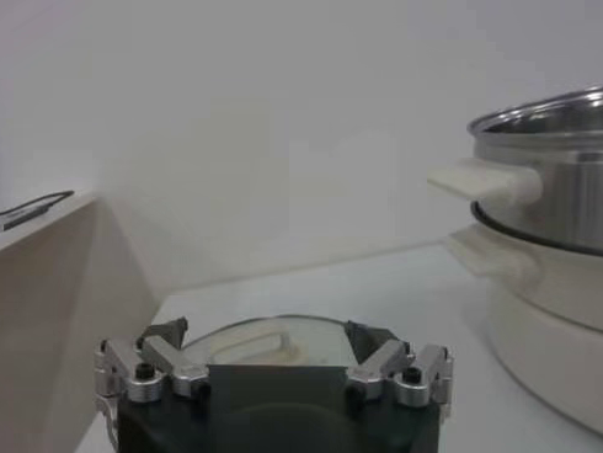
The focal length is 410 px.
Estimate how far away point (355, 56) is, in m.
0.594
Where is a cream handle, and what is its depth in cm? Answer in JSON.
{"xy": [478, 180], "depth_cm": 28.0}
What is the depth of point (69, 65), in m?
0.631
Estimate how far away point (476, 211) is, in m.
0.345
